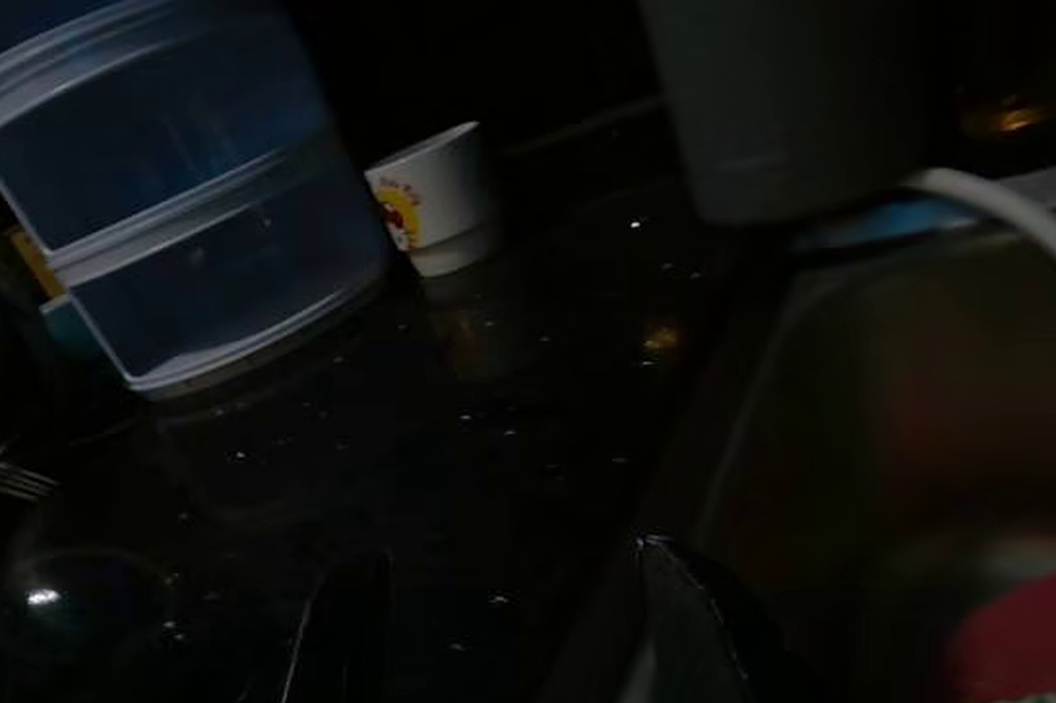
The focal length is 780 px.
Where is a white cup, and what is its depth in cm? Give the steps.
Pixel: (433, 188)
Edges: (419, 144), (470, 263)
Size in pixels = sqrt((470 - 419)^2 + (263 - 144)^2) = 129 px
True size: about 8.5 cm
Depth = focal length * true size / size in pixels = 780 * 8.5 / 129 = 51.4 cm
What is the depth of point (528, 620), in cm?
20.6
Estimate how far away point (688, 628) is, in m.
0.092
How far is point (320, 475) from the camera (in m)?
0.340
